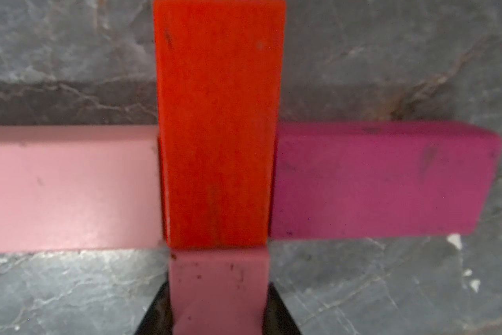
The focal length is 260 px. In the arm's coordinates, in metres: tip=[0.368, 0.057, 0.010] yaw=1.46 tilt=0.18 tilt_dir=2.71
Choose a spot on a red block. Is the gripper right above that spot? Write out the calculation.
Red block: at (219, 121)
Spot straight below the gripper: (222, 296)
Error right in the image ≈ -0.002 m
Error up in the image ≈ 0.063 m
Image right, in the arm's axes = (cos(yaw), sin(yaw)) = (cos(1.46), sin(1.46)) = (0.111, 0.994)
Image up, in the arm's axes = (-sin(yaw), cos(yaw)) = (-0.994, 0.111)
Move = error right × image right + error up × image up = -0.002 × (0.111, 0.994) + 0.063 × (-0.994, 0.111) = (-0.063, 0.005) m
New position = tip + move = (0.368, 0.057) + (-0.063, 0.005) = (0.305, 0.062) m
Distance to move = √((-0.063)² + 0.005²) = 0.063 m
Lined up (within 0.02 m)? 0.063 ≥ 0.02, so no
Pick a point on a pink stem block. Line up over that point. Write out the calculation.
Pink stem block: at (219, 317)
Spot straight below the gripper: (222, 296)
Error right in the image ≈ -0.002 m
Error up in the image ≈ 0.009 m (measured parallel to the ground, though from here the point appears below the landing spot)
Image right, in the arm's axes = (cos(yaw), sin(yaw)) = (cos(1.46), sin(1.46)) = (0.111, 0.994)
Image up, in the arm's axes = (-sin(yaw), cos(yaw)) = (-0.994, 0.111)
Move = error right × image right + error up × image up = -0.002 × (0.111, 0.994) + 0.009 × (-0.994, 0.111) = (-0.009, -0.001) m
New position = tip + move = (0.368, 0.057) + (-0.009, -0.001) = (0.359, 0.056) m
Distance to move = √((-0.009)² + (-0.001)²) = 0.009 m
Lined up before moving (within 0.02 m)? 0.009 < 0.02, so yes
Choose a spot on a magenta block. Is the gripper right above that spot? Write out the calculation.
Magenta block: at (380, 178)
Spot straight below the gripper: (222, 296)
Error right in the image ≈ 0.041 m
Error up in the image ≈ 0.049 m
Image right, in the arm's axes = (cos(yaw), sin(yaw)) = (cos(1.46), sin(1.46)) = (0.111, 0.994)
Image up, in the arm's axes = (-sin(yaw), cos(yaw)) = (-0.994, 0.111)
Move = error right × image right + error up × image up = 0.041 × (0.111, 0.994) + 0.049 × (-0.994, 0.111) = (-0.044, 0.046) m
New position = tip + move = (0.368, 0.057) + (-0.044, 0.046) = (0.324, 0.103) m
Distance to move = √((-0.044)² + 0.046²) = 0.064 m
Lined up (within 0.02 m)? 0.064 ≥ 0.02, so no
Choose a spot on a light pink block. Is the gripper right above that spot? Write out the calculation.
Light pink block: at (34, 190)
Spot straight below the gripper: (222, 296)
Error right in the image ≈ -0.047 m
Error up in the image ≈ 0.047 m
Image right, in the arm's axes = (cos(yaw), sin(yaw)) = (cos(1.46), sin(1.46)) = (0.111, 0.994)
Image up, in the arm's axes = (-sin(yaw), cos(yaw)) = (-0.994, 0.111)
Move = error right × image right + error up × image up = -0.047 × (0.111, 0.994) + 0.047 × (-0.994, 0.111) = (-0.052, -0.042) m
New position = tip + move = (0.368, 0.057) + (-0.052, -0.042) = (0.316, 0.015) m
Distance to move = √((-0.052)² + (-0.042)²) = 0.067 m
Lined up (within 0.02 m)? 0.067 ≥ 0.02, so no
